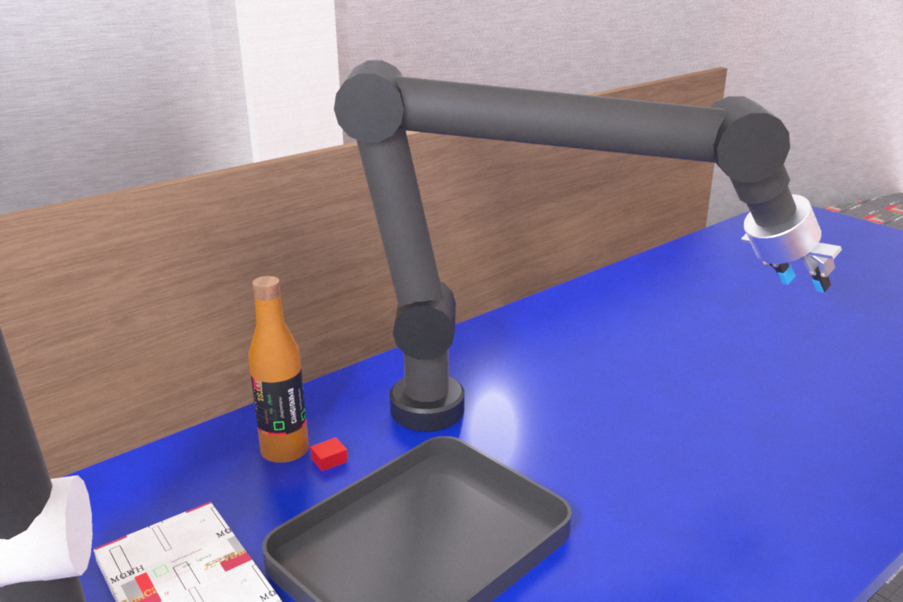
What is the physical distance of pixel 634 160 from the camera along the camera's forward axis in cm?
182.0

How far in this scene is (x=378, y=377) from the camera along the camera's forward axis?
3.924 feet

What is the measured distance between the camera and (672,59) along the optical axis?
143.54 inches

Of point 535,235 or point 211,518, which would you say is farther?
point 535,235

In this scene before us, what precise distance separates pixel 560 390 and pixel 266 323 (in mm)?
435

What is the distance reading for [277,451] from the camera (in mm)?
1009

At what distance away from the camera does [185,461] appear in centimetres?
102.0

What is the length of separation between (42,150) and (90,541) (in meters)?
2.377

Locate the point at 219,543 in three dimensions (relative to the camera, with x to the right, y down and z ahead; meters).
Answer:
(-0.242, 0.254, 0.864)

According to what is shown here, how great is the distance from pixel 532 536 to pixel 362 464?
237 millimetres

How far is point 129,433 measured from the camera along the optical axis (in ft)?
4.106

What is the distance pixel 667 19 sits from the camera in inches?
139.79

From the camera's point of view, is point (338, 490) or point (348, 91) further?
point (338, 490)

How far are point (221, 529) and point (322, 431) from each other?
221 mm

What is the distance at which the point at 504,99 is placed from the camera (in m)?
0.897

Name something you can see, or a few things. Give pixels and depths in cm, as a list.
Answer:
- tray (420,531): 89.9 cm

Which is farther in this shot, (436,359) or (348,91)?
(436,359)

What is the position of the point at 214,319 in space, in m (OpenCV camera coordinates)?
(-0.366, 0.029, 1.280)
